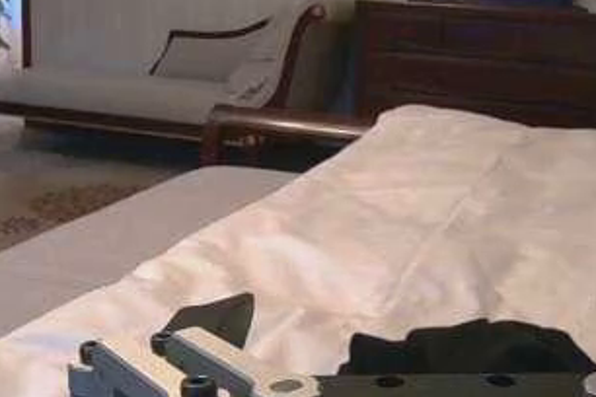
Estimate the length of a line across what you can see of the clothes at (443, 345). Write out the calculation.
Physical size ≈ 14.9 cm
Edges: (349, 345), (579, 347)
Size in pixels = √((579 - 349)² + (347 - 345)²) = 230 px
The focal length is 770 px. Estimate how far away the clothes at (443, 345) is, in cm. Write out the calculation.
Distance = focal length · physical size / size in pixels = 770 · 14.9 / 230 = 49.9 cm
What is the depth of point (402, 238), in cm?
86.8
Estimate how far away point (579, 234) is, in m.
0.952
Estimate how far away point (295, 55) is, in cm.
318.9
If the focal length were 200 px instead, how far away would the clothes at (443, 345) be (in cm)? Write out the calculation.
Distance = focal length · physical size / size in pixels = 200 · 14.9 / 230 = 13.0 cm
